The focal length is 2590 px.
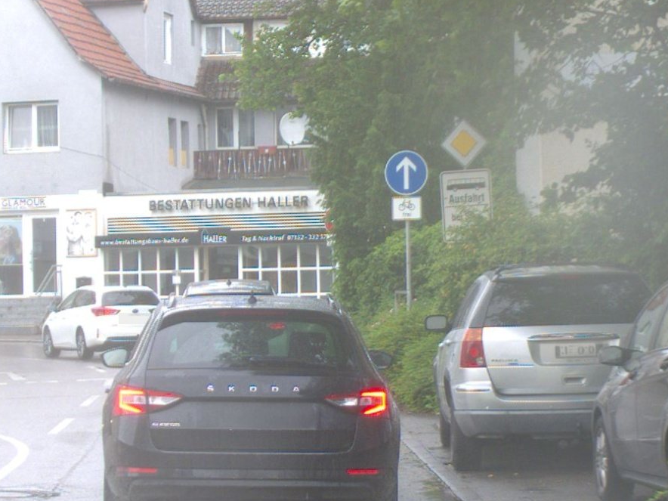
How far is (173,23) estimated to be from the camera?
73923 mm

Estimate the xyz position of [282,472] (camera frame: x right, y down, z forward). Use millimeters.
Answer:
(-284, 1226, 14340)

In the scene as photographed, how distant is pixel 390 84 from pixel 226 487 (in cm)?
3031

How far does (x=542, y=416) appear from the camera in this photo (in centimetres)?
2067

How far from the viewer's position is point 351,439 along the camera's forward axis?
1442 cm

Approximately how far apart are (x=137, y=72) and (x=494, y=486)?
50.2m

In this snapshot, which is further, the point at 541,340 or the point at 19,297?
the point at 19,297

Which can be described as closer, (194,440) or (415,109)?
(194,440)

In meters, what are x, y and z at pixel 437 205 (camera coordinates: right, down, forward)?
(1.40, -0.60, 35.29)

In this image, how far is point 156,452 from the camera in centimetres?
1439

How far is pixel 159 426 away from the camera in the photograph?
14.5 meters

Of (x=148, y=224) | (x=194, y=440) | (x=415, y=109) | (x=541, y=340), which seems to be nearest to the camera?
(x=194, y=440)

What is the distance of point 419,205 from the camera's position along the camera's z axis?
35.4m

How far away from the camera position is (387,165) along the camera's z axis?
142 ft

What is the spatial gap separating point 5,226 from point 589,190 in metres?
44.8

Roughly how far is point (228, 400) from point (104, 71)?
5518cm

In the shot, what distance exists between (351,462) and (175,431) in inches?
38.9

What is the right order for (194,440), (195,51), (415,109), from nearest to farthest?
(194,440) < (415,109) < (195,51)

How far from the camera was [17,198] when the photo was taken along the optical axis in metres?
69.8

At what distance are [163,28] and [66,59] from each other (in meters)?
4.88

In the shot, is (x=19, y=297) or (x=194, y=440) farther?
(x=19, y=297)

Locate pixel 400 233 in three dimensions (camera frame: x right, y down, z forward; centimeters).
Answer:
(111, -27, 4341)

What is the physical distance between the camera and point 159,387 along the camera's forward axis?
571 inches
